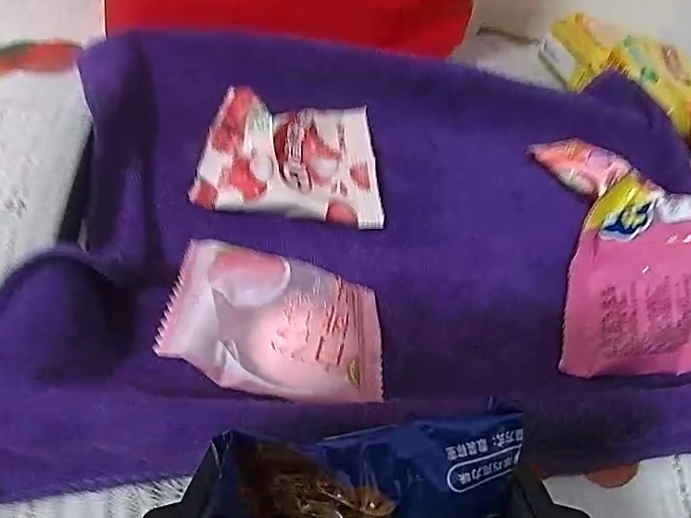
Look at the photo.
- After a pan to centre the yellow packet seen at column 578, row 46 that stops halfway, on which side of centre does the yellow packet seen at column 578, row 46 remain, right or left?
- Right.
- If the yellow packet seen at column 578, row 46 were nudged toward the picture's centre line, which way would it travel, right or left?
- Left.
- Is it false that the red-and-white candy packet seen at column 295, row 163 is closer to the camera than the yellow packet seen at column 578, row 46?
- No.
